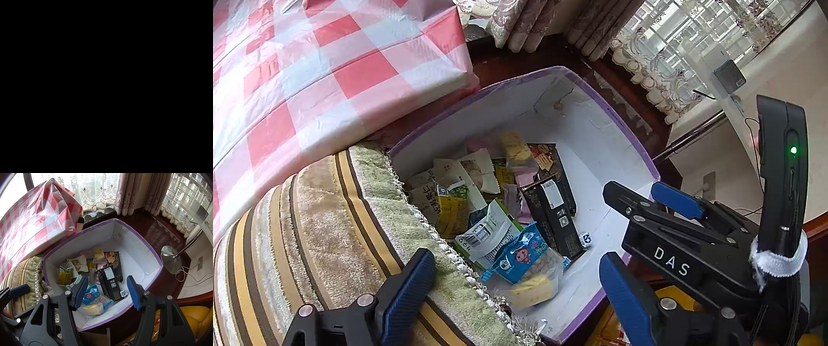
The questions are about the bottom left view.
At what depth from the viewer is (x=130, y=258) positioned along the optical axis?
1.101ft

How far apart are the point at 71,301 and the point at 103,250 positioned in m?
0.291

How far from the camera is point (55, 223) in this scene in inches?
9.06

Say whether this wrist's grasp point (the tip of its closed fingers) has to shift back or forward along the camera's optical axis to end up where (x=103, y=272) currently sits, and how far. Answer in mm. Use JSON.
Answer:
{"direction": "forward", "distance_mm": 141}

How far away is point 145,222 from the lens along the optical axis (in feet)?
4.196

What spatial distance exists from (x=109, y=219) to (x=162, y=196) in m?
0.965

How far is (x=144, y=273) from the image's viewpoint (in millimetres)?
306

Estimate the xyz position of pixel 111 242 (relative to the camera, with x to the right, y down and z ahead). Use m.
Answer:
(0.018, -0.061, 0.369)

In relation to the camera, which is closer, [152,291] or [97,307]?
[97,307]

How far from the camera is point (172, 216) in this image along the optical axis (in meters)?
0.986

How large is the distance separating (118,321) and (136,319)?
178 millimetres

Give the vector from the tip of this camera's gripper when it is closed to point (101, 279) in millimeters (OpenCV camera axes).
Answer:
(-23, 41, 135)

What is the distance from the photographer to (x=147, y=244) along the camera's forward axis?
23.8cm

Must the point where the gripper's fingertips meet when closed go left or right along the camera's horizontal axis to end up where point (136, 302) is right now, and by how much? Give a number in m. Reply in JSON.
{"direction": "right", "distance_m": 0.028}

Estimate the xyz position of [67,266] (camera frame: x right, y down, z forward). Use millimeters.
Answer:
(-142, 36, 263)

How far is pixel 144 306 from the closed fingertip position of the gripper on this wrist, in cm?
7.7

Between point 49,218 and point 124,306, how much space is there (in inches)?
15.87

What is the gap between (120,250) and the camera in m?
0.351

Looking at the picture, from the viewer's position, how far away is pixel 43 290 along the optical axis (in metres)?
0.143

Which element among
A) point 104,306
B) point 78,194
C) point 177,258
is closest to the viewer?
point 104,306

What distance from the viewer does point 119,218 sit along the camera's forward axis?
1.199m

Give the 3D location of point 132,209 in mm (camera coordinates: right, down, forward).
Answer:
(341, -648, 981)

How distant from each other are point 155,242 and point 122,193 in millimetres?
850

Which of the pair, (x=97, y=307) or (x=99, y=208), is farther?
(x=99, y=208)

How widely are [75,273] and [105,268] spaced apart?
0.345 feet

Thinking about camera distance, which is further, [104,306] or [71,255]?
[71,255]

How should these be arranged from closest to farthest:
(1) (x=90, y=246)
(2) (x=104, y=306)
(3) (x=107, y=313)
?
(3) (x=107, y=313), (2) (x=104, y=306), (1) (x=90, y=246)
